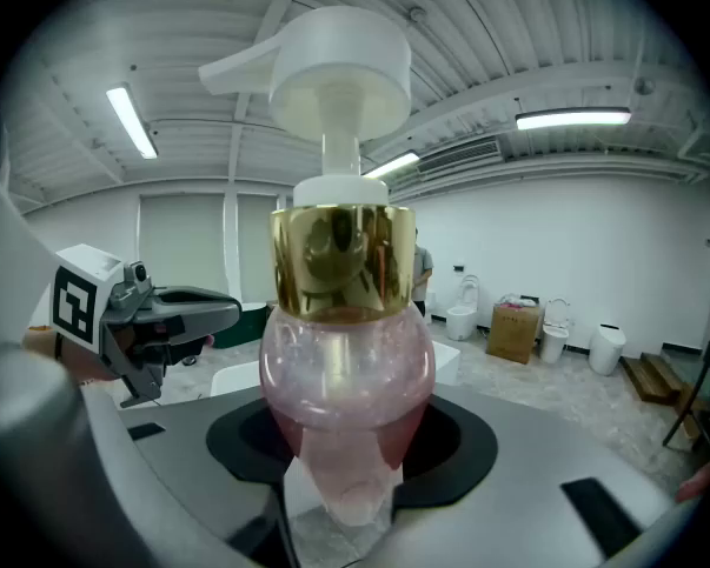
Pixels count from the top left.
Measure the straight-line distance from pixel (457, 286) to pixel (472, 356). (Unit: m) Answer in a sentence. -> In the real scene, pixel (457, 286) and pixel (472, 356) are separated by 1.38 metres, point to point.
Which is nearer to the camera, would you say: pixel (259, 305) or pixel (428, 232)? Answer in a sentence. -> Pixel (259, 305) and pixel (428, 232) differ in depth, and the closer of them is pixel (259, 305).
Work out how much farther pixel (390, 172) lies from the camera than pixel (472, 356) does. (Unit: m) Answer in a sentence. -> Taking pixel (472, 356) as the reference, pixel (390, 172) is farther away by 1.04 metres.
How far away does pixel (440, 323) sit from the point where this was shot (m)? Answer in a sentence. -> Judging by eye, pixel (440, 323) is 3.05 metres from the camera.
